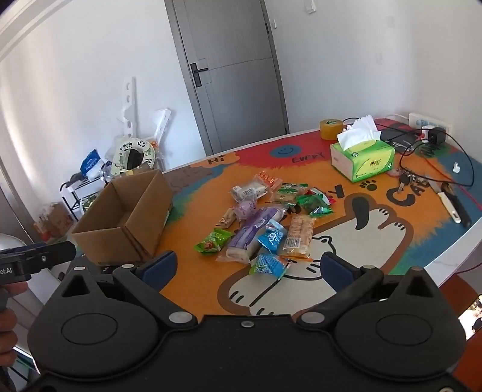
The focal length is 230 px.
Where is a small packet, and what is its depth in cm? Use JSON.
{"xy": [214, 241], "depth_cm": 37.1}
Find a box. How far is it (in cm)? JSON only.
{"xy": [121, 228], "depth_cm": 32.1}
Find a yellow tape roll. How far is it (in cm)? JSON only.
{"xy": [330, 128], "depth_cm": 65.3}
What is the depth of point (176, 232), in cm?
45.1
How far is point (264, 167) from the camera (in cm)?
60.3
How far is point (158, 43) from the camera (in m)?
1.518
